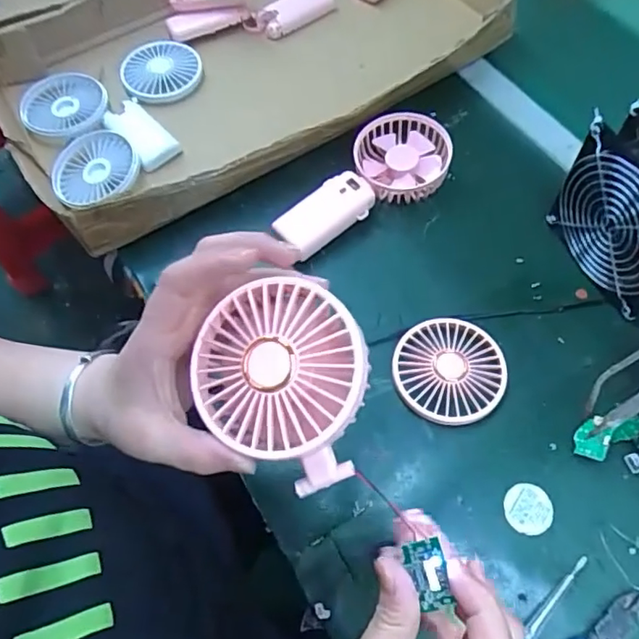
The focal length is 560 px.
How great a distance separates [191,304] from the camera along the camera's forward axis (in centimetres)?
27.4

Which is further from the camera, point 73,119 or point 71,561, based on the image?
point 73,119

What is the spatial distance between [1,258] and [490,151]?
107.5 centimetres

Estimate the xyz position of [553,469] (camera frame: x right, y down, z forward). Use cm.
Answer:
(17.3, 11.1, 41.3)

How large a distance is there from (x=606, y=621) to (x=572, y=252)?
0.915 feet

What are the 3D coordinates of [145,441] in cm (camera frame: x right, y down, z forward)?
(-9.0, 6.3, 28.9)

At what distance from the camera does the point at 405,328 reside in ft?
1.545

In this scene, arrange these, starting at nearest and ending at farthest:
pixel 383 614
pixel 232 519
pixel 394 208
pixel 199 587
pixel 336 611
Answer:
pixel 383 614, pixel 336 611, pixel 199 587, pixel 394 208, pixel 232 519

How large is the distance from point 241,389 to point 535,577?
0.844 feet

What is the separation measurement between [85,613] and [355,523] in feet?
0.630

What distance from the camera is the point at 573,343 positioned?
0.458 metres

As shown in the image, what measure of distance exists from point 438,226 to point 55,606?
1.363 ft

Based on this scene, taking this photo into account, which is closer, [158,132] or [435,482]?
[435,482]

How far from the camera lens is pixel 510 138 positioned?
57.1 centimetres

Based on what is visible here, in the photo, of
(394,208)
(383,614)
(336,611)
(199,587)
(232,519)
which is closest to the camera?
(383,614)

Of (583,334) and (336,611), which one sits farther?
(583,334)

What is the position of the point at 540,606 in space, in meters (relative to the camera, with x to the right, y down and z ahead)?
(0.147, 0.191, 0.373)

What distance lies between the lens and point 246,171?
508 mm

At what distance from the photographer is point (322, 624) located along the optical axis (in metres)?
0.380

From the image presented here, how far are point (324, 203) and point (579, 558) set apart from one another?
34.3cm

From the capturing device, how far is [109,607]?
285 mm

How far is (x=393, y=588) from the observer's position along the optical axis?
0.252 m

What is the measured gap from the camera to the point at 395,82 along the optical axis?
0.527 m
